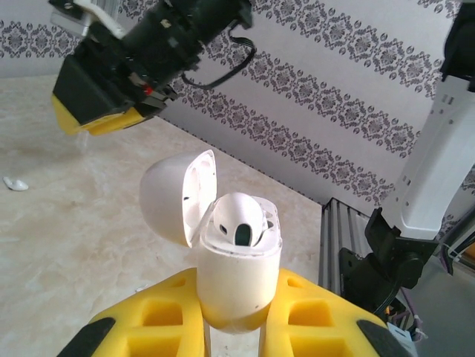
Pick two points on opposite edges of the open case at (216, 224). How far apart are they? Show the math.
True size ≈ 4.8 cm
Endpoints: (174, 155), (267, 307)
Apparent size = √((267 - 174)² + (307 - 155)²) = 178 px
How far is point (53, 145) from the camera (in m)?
0.468
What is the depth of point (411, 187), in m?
0.361
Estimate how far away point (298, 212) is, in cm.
62.1
